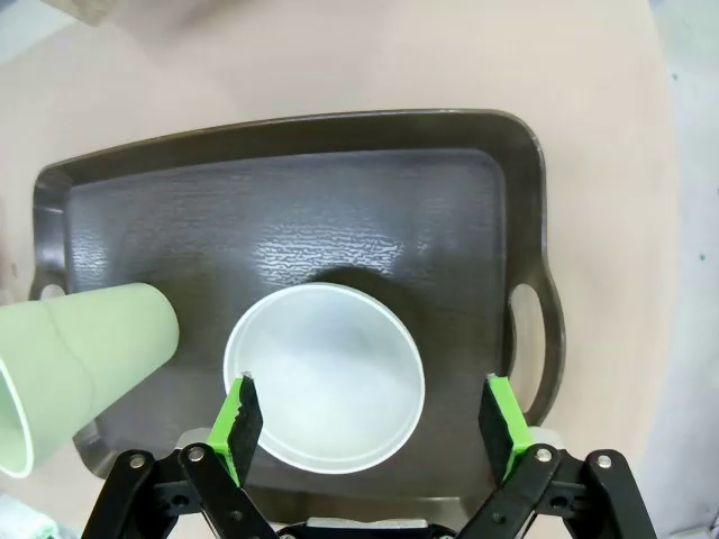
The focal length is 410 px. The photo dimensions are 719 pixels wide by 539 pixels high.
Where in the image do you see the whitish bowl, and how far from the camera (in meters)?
(325,376), 0.264 meters

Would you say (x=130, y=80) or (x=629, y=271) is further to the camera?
(x=130, y=80)

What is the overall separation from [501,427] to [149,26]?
354 mm

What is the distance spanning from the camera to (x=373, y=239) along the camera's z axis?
0.253 m

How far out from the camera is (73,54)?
0.861ft

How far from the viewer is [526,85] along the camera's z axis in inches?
8.93

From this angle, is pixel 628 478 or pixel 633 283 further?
pixel 633 283

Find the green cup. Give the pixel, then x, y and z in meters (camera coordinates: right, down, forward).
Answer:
[79, 365], at (-0.144, 0.044, 0.167)

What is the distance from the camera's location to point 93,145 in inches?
10.63

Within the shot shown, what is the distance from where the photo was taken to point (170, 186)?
0.265 m

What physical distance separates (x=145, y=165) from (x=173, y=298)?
100 mm

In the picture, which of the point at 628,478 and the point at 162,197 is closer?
the point at 628,478

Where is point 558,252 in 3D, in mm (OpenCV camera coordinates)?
(125, -17, 242)

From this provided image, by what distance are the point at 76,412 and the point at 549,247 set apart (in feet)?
0.944

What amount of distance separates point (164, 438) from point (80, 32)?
14.83 inches

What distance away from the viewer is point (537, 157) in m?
0.212

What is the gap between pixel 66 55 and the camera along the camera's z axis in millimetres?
264

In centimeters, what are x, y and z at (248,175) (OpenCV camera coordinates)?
(-7.7, -6.7, 25.7)

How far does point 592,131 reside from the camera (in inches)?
8.90
